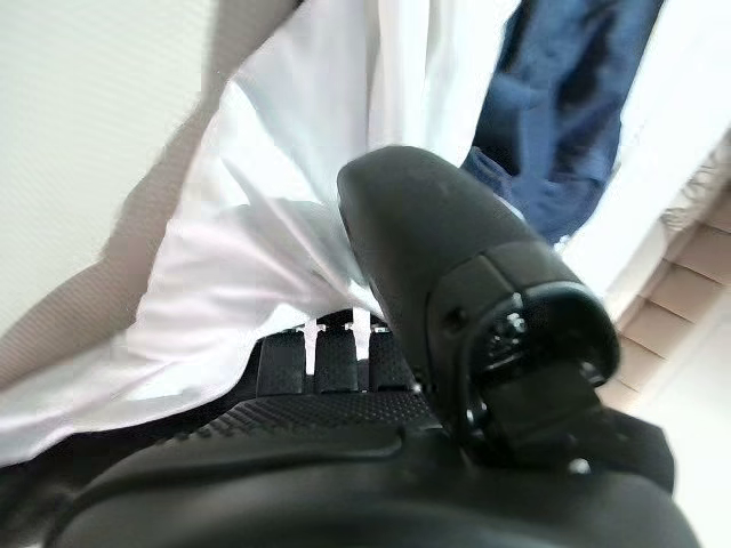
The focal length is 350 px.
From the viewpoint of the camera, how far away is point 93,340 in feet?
0.62

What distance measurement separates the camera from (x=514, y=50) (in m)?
0.20

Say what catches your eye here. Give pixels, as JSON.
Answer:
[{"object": "white cloth", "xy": [252, 263]}]

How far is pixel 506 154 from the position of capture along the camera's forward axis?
21.6 cm

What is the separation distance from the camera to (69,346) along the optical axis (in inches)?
7.29

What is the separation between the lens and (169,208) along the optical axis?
17.3cm

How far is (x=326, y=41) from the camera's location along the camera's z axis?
132 mm

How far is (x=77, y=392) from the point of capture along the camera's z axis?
0.16m
